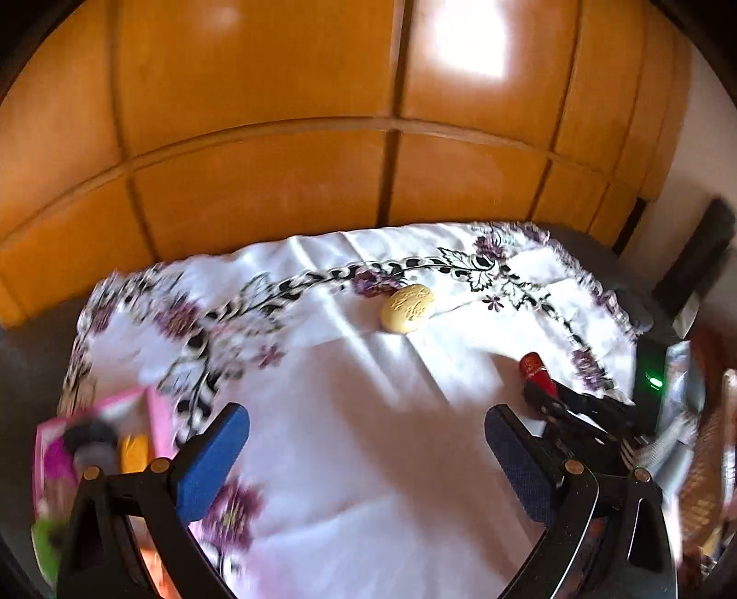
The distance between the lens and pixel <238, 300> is 0.287 meters.
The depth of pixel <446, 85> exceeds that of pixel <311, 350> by 0.047 meters.
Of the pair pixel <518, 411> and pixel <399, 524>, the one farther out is pixel <518, 411>.
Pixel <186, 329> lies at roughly 0.255 meters from the camera.
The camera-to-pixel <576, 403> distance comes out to 0.203 meters.
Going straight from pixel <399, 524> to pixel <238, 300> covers 0.264 meters.
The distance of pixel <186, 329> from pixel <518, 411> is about 0.342 meters.
